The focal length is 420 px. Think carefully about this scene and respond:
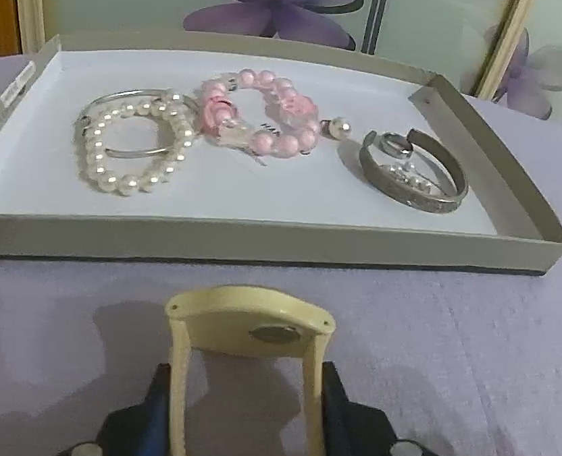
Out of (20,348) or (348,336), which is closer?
(20,348)

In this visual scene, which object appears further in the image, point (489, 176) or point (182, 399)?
point (489, 176)

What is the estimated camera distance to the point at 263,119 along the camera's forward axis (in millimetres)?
244

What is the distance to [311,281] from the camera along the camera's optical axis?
165 mm

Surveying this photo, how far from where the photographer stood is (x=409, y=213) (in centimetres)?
20.9

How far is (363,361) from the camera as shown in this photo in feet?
0.471

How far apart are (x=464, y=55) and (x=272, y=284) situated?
2.403ft

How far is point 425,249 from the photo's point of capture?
0.168m

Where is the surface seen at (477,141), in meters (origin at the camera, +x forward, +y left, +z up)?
(0.267, -0.139, 0.064)

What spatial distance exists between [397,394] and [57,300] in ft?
0.423

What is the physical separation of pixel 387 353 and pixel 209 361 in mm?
67

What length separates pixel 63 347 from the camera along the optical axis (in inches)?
4.81

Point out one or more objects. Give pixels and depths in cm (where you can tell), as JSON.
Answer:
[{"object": "pearl bracelet", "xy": [129, 148]}, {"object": "cream watch", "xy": [243, 375], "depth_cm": 13.0}, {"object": "silver bangle", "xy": [413, 169]}, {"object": "tray", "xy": [236, 240], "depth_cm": 14.9}, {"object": "pink bead bracelet", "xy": [261, 116]}]

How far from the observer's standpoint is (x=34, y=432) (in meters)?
0.099

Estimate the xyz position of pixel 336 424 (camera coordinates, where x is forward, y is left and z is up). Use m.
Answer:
(0.089, -0.014, -0.046)

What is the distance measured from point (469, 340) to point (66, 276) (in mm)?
166

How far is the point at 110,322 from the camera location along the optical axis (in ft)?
0.437

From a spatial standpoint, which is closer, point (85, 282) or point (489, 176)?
point (85, 282)
